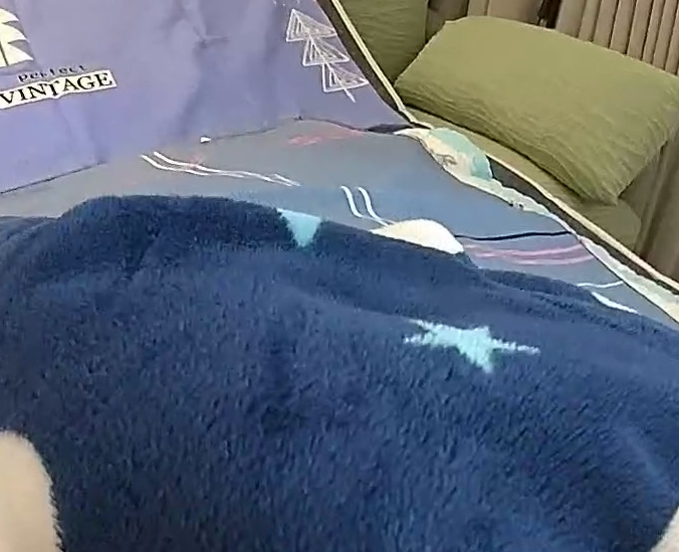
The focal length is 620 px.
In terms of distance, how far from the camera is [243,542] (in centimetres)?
9.0

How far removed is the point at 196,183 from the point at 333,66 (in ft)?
1.795

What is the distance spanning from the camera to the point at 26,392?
0.390ft

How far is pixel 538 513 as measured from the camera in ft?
0.326

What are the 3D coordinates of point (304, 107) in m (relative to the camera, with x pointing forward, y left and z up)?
(0.917, 0.052, 0.258)

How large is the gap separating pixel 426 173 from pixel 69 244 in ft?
1.691

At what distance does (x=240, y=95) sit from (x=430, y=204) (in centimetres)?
47.2

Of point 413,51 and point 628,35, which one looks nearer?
point 628,35

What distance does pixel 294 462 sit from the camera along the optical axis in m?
0.099

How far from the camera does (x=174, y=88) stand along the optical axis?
816mm

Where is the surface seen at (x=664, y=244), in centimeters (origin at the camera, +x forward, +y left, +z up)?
(114.9, -65.7, 9.3)

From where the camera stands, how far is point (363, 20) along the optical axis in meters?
1.194

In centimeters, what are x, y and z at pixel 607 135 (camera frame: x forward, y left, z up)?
(92.1, -42.2, 24.5)

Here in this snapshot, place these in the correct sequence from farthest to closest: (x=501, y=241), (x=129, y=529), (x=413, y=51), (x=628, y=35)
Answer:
(x=413, y=51), (x=628, y=35), (x=501, y=241), (x=129, y=529)

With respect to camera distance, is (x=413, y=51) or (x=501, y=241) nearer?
(x=501, y=241)

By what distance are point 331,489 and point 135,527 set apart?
3.5cm

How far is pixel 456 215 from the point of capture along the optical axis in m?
0.506

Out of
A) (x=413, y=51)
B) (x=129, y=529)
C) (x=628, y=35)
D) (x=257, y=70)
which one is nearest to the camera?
(x=129, y=529)

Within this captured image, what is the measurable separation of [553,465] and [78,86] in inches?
31.76

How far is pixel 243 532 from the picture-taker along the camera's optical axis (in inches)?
3.59

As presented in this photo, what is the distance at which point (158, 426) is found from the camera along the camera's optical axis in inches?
4.14

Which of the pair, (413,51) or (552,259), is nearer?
(552,259)

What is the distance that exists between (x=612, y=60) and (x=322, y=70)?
0.496m
